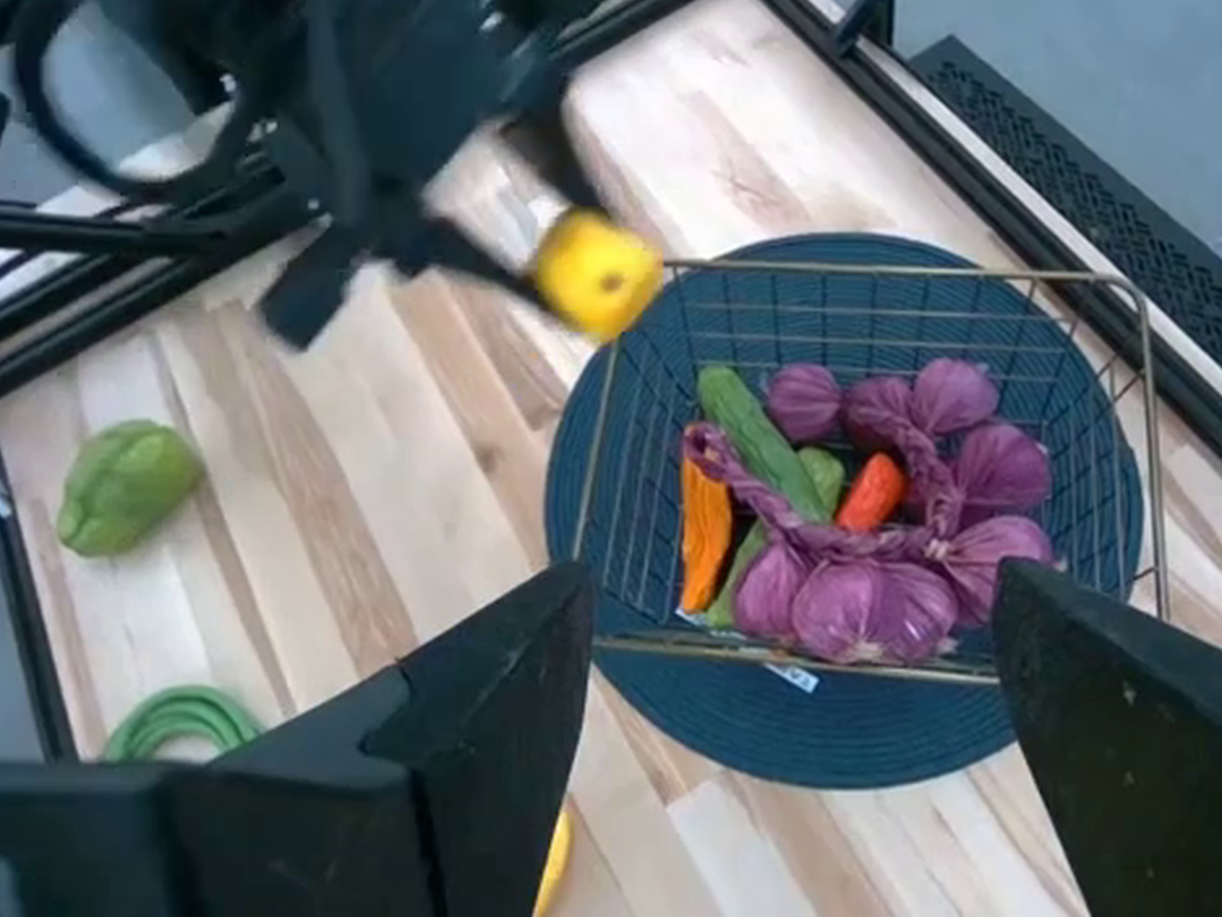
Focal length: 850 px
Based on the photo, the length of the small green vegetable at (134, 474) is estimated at 104 mm.
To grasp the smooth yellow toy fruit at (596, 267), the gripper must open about 47 mm.
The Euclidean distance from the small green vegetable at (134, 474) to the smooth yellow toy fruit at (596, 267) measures 443 mm.
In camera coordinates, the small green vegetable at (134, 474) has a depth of 577 mm.
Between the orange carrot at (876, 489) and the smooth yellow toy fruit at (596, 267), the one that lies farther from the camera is the orange carrot.
